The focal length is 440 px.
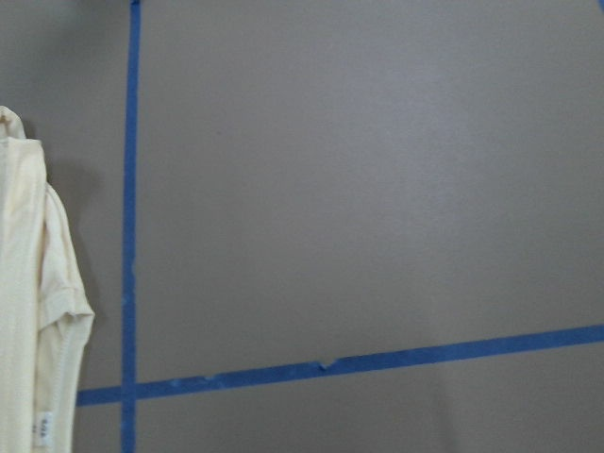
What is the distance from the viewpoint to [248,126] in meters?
0.35

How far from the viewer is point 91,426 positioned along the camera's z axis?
0.920 feet

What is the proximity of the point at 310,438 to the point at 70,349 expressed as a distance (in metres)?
0.17

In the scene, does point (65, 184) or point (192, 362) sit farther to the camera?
point (65, 184)

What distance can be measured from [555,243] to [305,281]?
16.8 cm

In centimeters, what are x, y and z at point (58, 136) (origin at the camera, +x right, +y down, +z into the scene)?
(-20.6, -7.5, 36.6)

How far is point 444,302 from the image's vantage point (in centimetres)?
28.4

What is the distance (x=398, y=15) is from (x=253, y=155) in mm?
176

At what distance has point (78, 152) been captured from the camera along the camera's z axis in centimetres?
35.8

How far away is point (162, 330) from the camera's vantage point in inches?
11.72

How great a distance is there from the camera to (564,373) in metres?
0.26

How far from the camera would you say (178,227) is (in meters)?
0.32

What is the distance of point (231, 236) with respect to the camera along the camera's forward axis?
317mm

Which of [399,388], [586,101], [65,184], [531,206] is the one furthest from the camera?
[65,184]

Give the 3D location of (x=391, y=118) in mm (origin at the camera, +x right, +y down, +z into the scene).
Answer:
(68, -82, 337)

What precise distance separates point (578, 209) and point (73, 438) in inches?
14.41

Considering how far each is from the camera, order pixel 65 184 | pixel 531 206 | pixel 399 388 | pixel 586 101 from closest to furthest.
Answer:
pixel 399 388 → pixel 531 206 → pixel 586 101 → pixel 65 184

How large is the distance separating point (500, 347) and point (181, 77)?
321 millimetres

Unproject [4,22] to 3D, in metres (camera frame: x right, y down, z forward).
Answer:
(-0.292, -0.198, 0.423)

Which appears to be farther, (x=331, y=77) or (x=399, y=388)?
(x=331, y=77)

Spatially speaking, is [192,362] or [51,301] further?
[51,301]

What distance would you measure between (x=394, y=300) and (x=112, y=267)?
0.663 ft

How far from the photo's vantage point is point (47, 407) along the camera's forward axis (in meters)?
0.28
